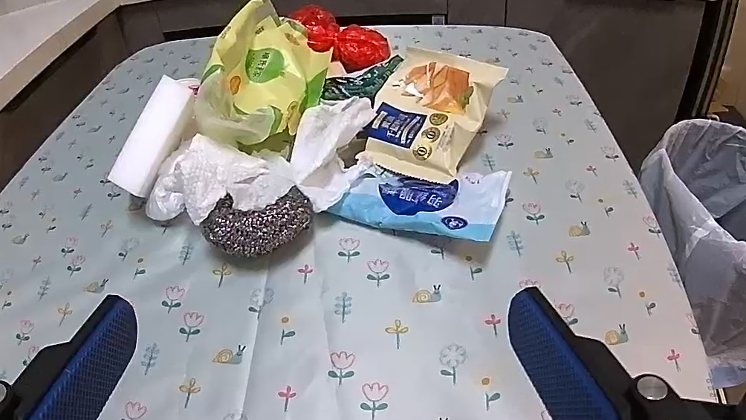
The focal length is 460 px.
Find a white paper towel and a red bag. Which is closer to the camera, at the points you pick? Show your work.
White paper towel: pixel (166, 115), depth ≈ 36.2 cm
Red bag: pixel (323, 34), depth ≈ 53.7 cm
Depths: 36.2 < 53.7
Answer: white paper towel
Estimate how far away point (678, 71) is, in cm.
81.9
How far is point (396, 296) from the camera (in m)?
0.299
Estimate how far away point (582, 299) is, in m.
0.268
